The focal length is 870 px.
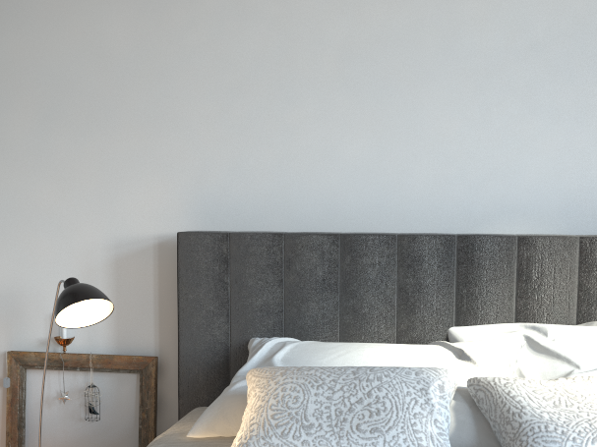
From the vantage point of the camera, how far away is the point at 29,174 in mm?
2911

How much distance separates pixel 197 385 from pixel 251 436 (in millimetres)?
781

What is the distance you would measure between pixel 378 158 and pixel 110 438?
4.23 feet

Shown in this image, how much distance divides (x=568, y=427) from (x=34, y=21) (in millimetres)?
2092

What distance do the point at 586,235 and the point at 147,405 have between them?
146cm

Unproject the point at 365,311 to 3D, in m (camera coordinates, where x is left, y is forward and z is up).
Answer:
(-0.20, 2.57, -0.26)

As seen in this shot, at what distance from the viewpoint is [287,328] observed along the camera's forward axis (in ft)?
8.57

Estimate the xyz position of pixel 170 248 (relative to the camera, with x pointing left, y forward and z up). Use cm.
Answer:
(42, 284, -8)

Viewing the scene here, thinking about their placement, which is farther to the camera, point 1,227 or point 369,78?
point 1,227

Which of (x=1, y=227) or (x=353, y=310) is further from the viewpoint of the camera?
(x=1, y=227)

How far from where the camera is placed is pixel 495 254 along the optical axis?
250 cm

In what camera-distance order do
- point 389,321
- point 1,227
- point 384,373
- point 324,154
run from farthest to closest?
point 1,227 → point 324,154 → point 389,321 → point 384,373

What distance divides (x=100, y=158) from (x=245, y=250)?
2.03ft

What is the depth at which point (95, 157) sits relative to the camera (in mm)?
2871

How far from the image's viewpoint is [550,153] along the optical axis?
8.64 feet

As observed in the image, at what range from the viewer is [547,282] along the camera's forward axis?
8.15ft

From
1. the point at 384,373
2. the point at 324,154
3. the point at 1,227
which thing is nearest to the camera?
the point at 384,373

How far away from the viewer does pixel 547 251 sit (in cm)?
248

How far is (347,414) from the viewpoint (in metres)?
1.93

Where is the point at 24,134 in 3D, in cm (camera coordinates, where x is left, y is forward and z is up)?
(92, 291, 30)

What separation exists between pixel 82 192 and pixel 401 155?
3.46 feet

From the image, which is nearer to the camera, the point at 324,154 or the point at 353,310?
the point at 353,310

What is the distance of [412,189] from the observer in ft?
8.87
